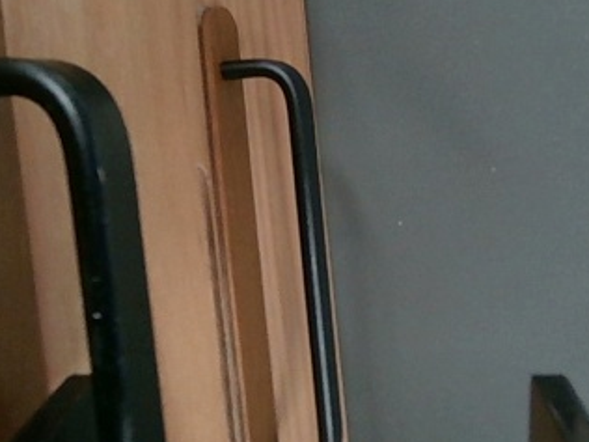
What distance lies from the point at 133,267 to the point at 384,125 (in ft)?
0.887

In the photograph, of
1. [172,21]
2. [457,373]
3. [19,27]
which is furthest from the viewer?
[457,373]

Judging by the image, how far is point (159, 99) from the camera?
0.231 m

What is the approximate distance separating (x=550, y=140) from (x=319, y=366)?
0.566 ft

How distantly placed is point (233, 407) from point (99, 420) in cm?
13.6

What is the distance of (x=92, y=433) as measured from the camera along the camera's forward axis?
0.465 ft

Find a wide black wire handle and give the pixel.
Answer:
[107, 290]

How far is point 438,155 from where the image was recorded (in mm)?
385

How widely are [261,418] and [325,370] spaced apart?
3.1 centimetres

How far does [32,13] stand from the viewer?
0.174 meters

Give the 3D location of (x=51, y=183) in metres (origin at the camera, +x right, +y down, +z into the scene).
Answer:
(-0.058, -0.009, 0.177)

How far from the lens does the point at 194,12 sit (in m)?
0.257

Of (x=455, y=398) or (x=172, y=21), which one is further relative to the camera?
(x=455, y=398)

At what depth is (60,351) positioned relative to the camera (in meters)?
0.176

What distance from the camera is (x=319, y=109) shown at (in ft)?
1.316

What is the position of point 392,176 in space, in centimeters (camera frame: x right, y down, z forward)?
(5.5, -2.5, 39.6)

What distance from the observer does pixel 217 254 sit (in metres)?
0.262

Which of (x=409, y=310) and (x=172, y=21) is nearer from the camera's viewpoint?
(x=172, y=21)
